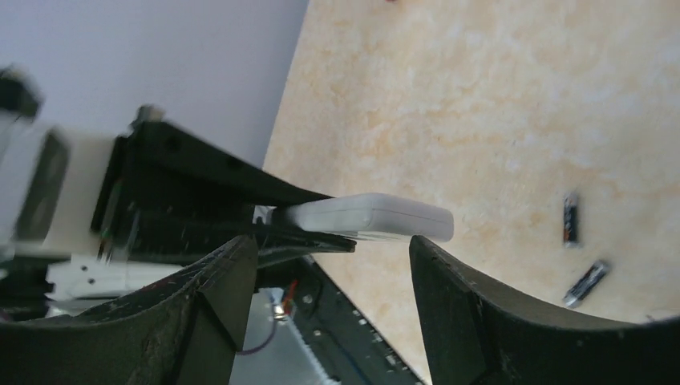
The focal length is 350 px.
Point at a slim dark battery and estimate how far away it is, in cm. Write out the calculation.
Pixel: (570, 218)
Opposite edges: (570, 192), (570, 245)
Size in the image = 245 - 192 = 53 px
Actual size: about 4.3 cm
Distance from the camera = focal length * actual size / size in the image = 350 * 4.3 / 53 = 28.4 cm
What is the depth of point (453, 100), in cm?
38.5
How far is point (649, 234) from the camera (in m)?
0.238
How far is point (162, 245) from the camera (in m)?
0.159
